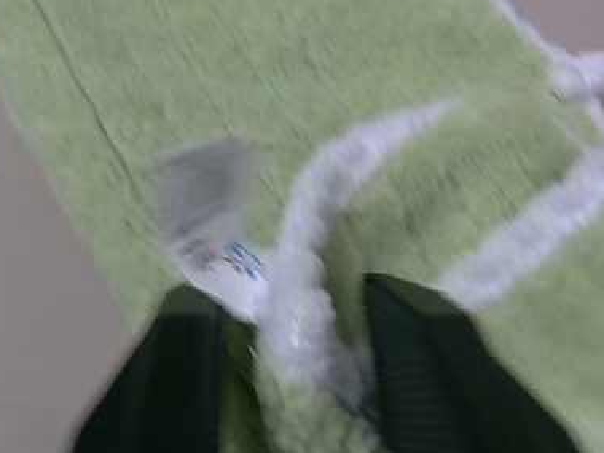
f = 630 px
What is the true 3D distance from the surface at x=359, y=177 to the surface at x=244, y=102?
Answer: about 0.030 metres
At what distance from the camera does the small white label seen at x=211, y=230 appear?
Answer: about 0.108 metres
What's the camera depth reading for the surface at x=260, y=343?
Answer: about 0.086 metres
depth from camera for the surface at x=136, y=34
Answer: about 0.132 metres
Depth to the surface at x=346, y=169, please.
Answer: about 0.112 metres
